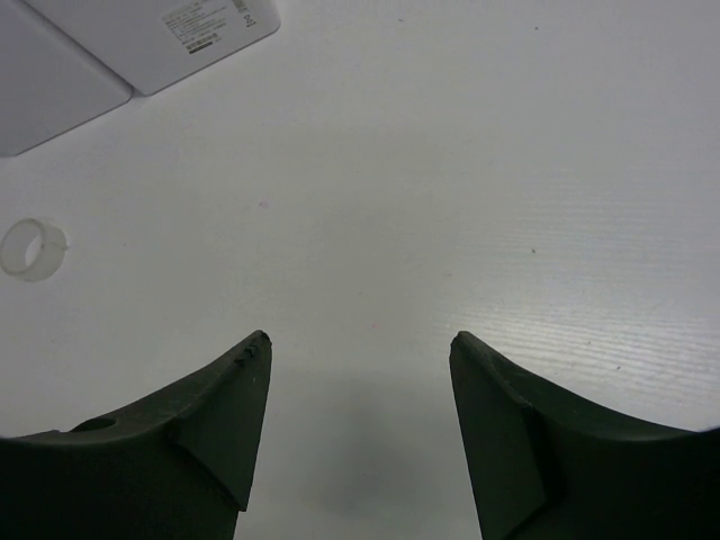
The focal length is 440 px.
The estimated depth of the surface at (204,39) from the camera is 36.1 centimeters.
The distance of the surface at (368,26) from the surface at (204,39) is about 13.6 centimeters.
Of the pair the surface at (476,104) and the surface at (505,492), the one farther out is the surface at (476,104).
